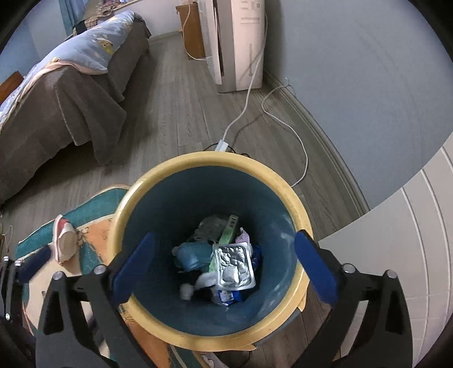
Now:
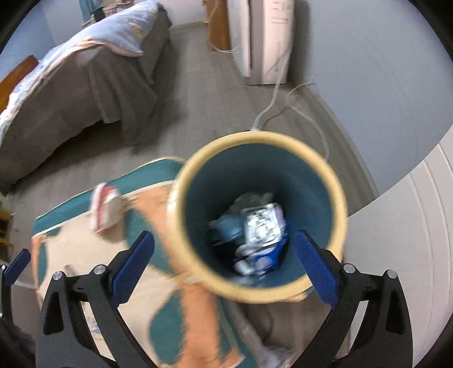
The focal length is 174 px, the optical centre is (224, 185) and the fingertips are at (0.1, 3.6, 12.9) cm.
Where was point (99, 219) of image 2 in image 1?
[58, 252]
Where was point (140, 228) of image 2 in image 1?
[93, 262]
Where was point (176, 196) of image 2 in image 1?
[113, 233]
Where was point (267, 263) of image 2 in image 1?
[230, 295]
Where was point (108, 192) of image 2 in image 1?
[62, 226]
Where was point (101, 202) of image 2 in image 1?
[58, 235]
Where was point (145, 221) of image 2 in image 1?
[97, 255]
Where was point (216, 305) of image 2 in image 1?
[166, 346]
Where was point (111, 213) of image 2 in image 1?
[64, 247]
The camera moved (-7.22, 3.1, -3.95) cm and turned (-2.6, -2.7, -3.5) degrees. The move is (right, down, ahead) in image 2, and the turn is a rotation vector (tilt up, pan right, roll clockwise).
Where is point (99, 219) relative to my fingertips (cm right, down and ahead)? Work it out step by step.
Same point in image 1: (58, 252)
Lens distortion: too large to triangulate
Depth ≈ 24.4 cm
Right of the camera ≈ -21.9 cm
Down from the camera ≈ 6.1 cm
From the fingertips = (right, down, depth) - fingertips = (-21.9, 6.1, 24.4) - (0.1, 3.6, 12.9) = (-22.0, 2.5, 11.5) cm
Between the fingers? no
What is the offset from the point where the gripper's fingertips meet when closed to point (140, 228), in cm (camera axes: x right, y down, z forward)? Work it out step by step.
Same point in image 1: (93, 262)
Lens distortion: too large to triangulate
Depth ≈ 25.3 cm
Right of the camera ≈ -13.6 cm
Down from the camera ≈ 7.0 cm
From the fingertips = (right, down, depth) - fingertips = (-13.6, 7.0, 25.3) - (0.1, 3.6, 12.9) = (-13.7, 3.4, 12.4) cm
Between the fingers? no
